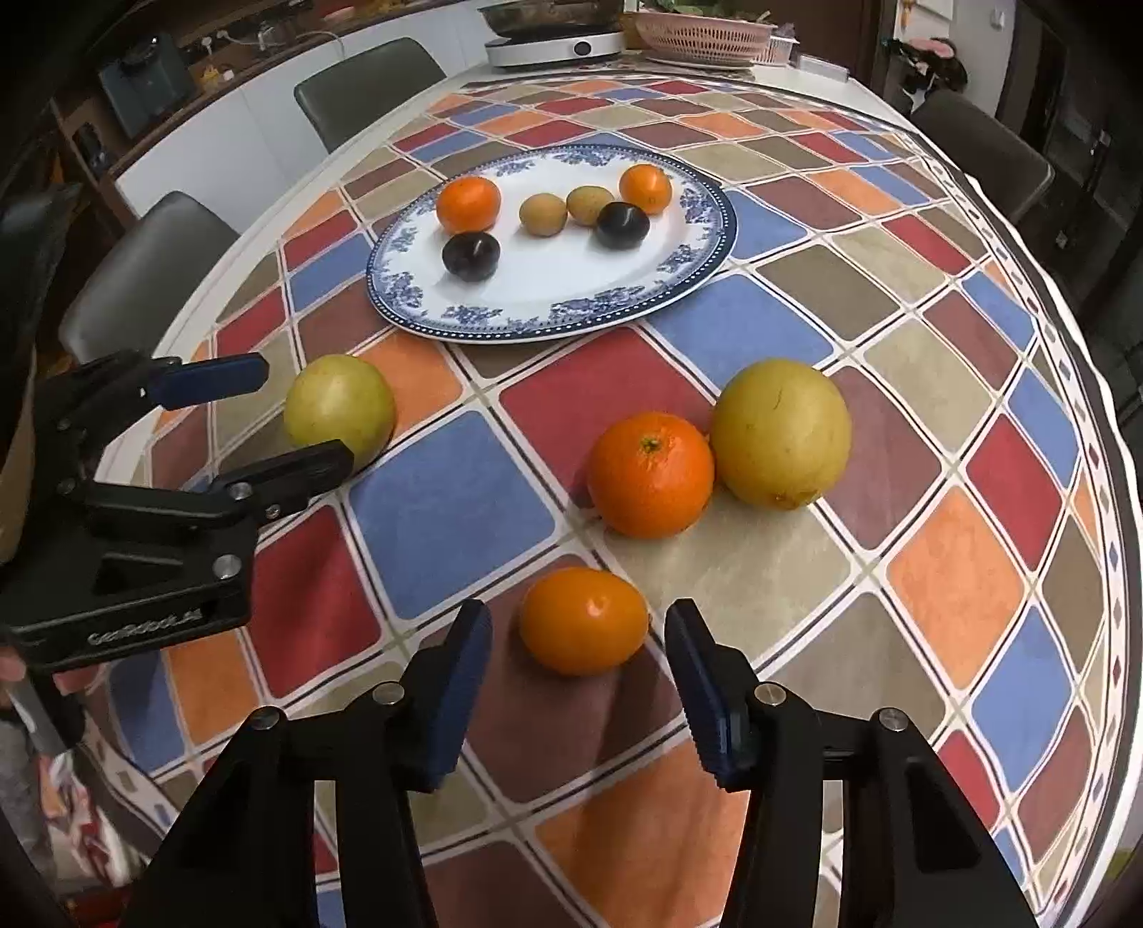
Pushing the small orange located at [583, 619] to the blue-and-white plate located at [665, 300] moves it, in depth from the camera, farther
The horizontal direction the blue-and-white plate located at [665, 300] must move in the image to reach the yellow-green fruit located at [340, 407] is left.
The horizontal direction the small orange located at [583, 619] must move in the image to reach the yellow-green fruit located at [340, 407] is left.
